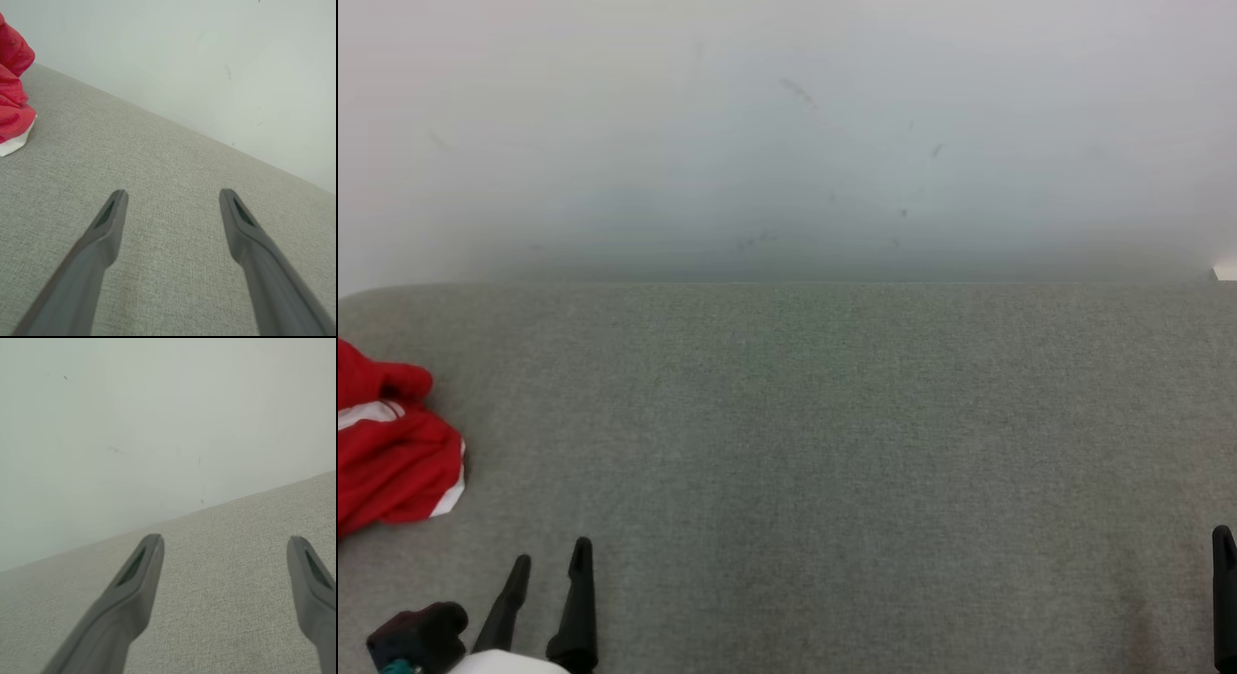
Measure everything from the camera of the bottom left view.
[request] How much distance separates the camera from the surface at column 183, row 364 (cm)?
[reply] The depth is 58.0 centimeters.
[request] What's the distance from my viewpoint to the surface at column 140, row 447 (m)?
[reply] It's roughly 0.676 meters from the lens.
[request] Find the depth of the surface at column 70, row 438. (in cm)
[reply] Roughly 69.0 centimeters.
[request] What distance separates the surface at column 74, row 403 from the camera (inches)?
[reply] The camera is 25.6 inches from the surface at column 74, row 403.
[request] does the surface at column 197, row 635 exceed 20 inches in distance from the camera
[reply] no
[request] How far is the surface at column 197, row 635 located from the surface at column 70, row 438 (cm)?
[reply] Approximately 54.8 centimeters.
